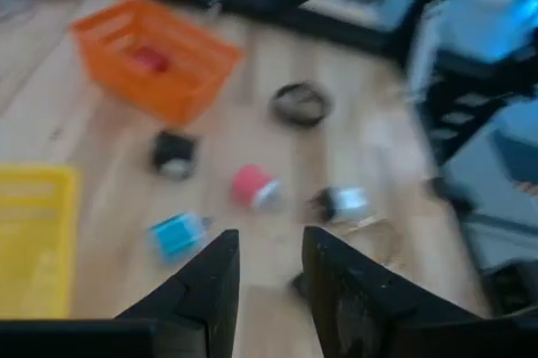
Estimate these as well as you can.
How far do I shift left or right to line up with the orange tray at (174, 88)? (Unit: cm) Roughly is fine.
Left: 7 cm.
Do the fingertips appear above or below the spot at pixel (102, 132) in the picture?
Below.
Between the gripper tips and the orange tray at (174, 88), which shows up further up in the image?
The orange tray at (174, 88).
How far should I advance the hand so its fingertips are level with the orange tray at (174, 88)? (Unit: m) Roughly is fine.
0.26 m.
